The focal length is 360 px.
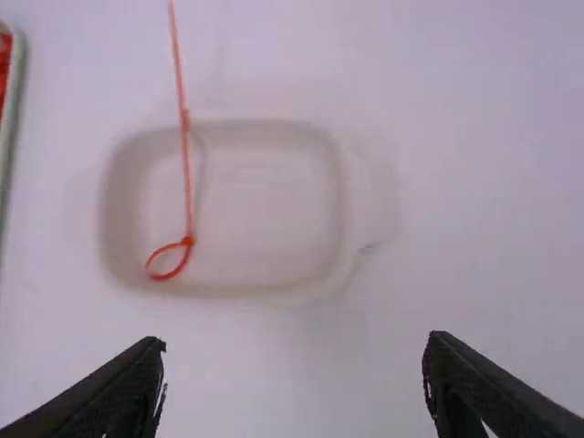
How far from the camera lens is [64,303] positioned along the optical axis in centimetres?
29.3

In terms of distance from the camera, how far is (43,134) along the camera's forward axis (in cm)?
32.0

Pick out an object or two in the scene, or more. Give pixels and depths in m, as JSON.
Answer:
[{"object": "dish", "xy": [365, 209], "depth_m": 0.250}]

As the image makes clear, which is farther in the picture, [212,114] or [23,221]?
[23,221]

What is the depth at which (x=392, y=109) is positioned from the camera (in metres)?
0.30

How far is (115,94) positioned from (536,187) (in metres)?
0.36

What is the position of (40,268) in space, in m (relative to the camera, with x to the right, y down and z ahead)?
(-0.213, 0.038, 0.299)

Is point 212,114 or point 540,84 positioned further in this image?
point 540,84

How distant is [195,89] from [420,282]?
24.9 cm

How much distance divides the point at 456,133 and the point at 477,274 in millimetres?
114

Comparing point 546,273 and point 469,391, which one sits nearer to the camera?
point 469,391

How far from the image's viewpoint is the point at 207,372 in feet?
0.90

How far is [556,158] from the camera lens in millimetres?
282

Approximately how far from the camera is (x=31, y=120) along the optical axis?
323 millimetres

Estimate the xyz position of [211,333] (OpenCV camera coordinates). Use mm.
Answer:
(-64, 86, 279)

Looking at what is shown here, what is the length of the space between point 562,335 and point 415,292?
0.11 m

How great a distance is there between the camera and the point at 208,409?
10.63 inches

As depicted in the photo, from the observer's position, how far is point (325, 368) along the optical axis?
26.8 centimetres
